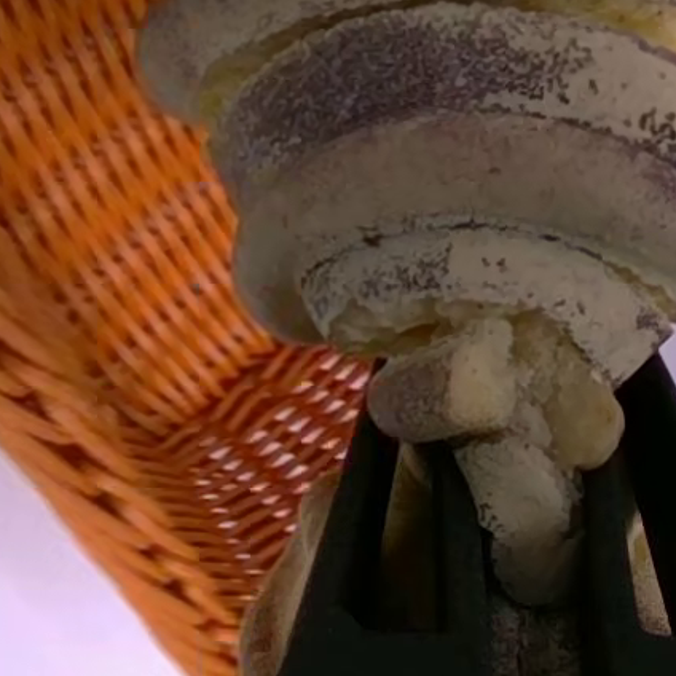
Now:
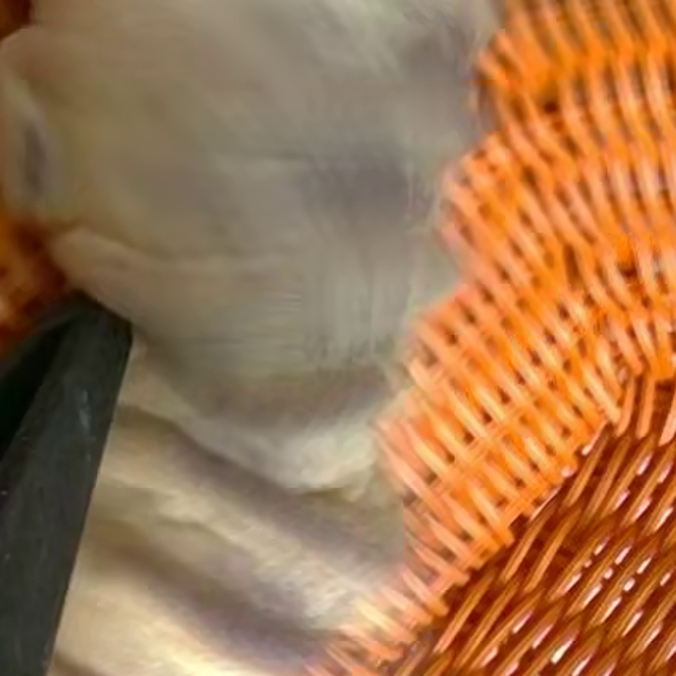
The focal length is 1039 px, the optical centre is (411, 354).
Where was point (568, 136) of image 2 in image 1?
out of view
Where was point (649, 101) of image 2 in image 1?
out of view
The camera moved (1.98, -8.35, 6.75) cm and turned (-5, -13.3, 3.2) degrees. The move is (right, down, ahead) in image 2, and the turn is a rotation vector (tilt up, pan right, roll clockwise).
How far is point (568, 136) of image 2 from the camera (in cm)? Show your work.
Match in image 1: out of view, so can't triangulate
Estimated depth ≈ 19.5 cm
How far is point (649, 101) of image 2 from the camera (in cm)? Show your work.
Match in image 1: out of view, so can't triangulate
Estimated depth ≈ 17.9 cm
